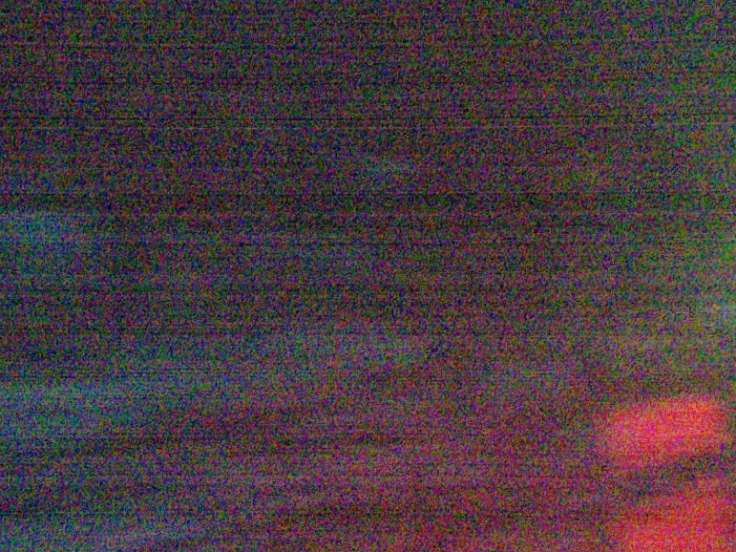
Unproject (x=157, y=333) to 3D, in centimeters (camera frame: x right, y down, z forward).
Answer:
(-107, 28, 472)

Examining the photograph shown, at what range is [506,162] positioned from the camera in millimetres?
7883

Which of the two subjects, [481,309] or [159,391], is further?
[481,309]

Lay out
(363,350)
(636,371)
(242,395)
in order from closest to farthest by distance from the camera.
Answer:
(242,395), (363,350), (636,371)

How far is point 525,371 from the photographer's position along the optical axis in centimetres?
585

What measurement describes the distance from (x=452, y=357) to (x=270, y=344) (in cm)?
124

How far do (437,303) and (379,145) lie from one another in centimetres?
201

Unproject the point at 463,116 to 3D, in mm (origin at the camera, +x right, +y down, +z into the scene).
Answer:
(755, -1250, 7912)

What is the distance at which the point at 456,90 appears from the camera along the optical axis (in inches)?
350

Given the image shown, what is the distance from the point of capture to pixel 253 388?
4.11 m

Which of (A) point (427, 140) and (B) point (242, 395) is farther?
(A) point (427, 140)

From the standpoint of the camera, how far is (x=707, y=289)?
27.7ft

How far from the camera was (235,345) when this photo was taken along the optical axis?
4.74m

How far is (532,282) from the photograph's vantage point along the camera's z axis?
7926mm

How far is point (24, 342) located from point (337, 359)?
157 cm

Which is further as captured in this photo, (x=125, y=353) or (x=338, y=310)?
(x=338, y=310)

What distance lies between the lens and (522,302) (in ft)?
23.1

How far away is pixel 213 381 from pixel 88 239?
2.82 metres

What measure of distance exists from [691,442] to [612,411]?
26.6 inches

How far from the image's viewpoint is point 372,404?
468 centimetres

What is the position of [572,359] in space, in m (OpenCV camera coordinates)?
(1.25, 0.51, 6.13)

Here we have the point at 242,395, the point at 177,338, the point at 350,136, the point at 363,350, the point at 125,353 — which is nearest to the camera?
the point at 242,395

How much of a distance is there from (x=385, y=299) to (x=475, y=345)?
0.62 m
